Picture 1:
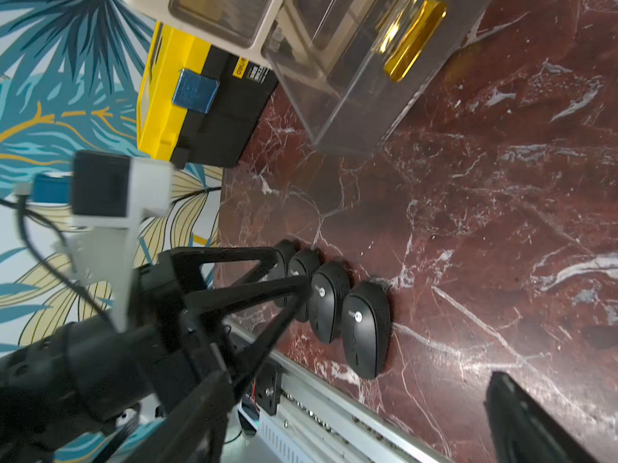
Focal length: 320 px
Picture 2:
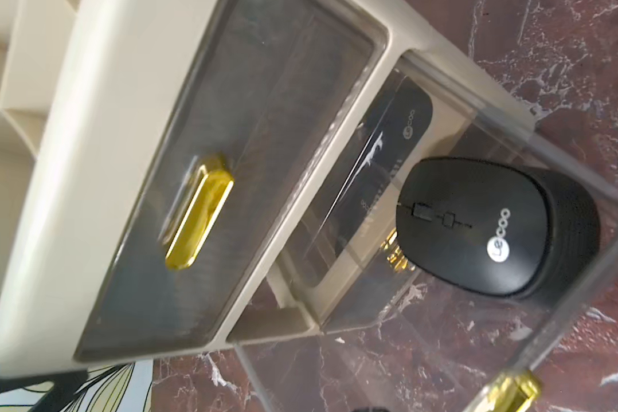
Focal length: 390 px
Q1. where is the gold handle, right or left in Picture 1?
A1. right

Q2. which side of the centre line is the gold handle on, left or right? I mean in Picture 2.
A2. left

